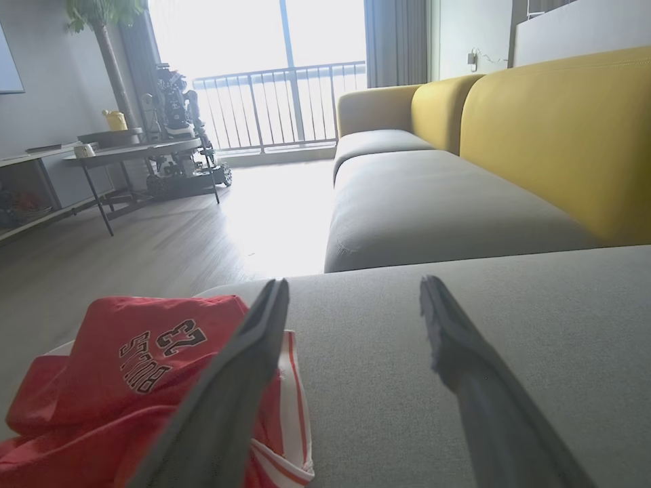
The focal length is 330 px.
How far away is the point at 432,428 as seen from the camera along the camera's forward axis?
9.83 inches

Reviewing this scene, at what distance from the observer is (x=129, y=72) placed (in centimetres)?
290.1

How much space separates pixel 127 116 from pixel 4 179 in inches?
42.44

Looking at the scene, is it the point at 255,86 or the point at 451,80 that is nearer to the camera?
the point at 451,80

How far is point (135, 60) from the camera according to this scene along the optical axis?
2.937 metres

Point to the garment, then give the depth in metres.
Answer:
[122,379], 0.251 metres

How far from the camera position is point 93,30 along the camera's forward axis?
2378 mm

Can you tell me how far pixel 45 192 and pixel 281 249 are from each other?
57.51 inches

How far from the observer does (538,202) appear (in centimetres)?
74.4

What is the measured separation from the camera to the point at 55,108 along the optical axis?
2.265m

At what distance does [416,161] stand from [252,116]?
99.04 inches

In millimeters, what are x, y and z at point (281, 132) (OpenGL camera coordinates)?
(-447, 1123, -3321)

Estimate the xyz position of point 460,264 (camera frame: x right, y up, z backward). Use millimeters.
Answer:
(195, -30, -467)

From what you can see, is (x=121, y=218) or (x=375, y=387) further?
(x=121, y=218)

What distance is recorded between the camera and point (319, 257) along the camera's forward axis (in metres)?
1.390

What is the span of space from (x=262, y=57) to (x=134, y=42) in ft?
3.569

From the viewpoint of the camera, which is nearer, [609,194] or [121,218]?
[609,194]

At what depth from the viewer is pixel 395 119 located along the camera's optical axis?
2351mm

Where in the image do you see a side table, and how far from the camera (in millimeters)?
(136, 156), 1932 millimeters
